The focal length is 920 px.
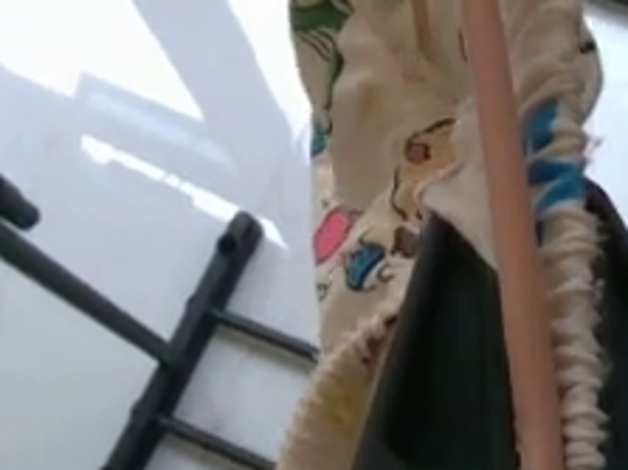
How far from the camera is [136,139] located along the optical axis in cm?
107.0

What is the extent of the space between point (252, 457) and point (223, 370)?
10.9cm

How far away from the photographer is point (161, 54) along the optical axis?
1.087 meters

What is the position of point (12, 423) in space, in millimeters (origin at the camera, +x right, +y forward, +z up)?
(-316, 1025, -199)

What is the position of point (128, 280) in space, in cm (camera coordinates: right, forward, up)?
(-20.1, 104.4, -4.8)

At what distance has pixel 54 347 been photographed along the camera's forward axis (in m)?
1.040

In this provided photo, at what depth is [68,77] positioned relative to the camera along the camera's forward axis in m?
1.103

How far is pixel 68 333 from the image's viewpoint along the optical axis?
1.043m

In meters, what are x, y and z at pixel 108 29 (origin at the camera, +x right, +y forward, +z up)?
(-0.237, 1.107, 0.241)

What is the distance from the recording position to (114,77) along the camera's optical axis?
3.584 feet

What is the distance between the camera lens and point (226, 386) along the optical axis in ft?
3.343

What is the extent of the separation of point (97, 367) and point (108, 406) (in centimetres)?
4.5

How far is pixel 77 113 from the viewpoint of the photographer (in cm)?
108.9

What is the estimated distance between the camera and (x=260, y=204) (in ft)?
3.348

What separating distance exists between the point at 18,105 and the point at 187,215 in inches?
9.68
